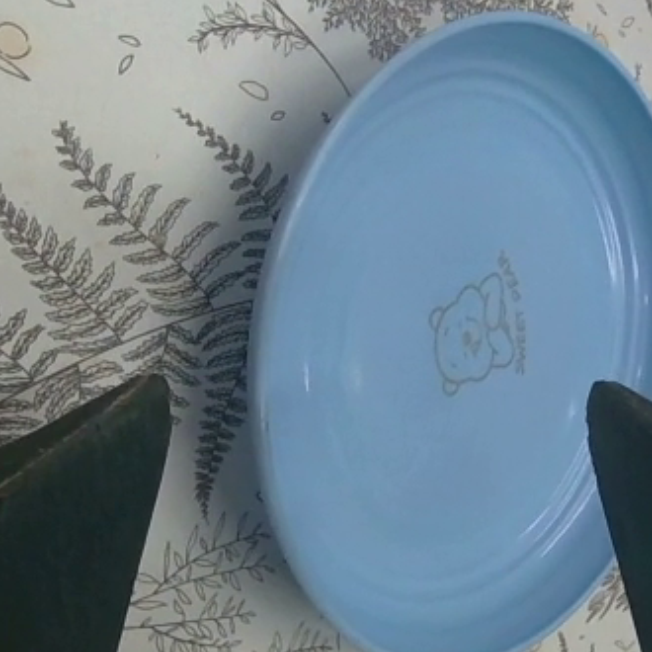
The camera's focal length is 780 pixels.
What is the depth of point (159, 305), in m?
0.187
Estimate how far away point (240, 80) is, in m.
0.195
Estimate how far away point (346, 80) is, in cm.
21.7
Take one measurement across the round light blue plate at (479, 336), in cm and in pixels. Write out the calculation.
Real size ≈ 18.7 cm
Edge pixels: (342, 630), (593, 41)
Size in pixels = √((593 − 342)² + (630 − 41)²) = 640 px
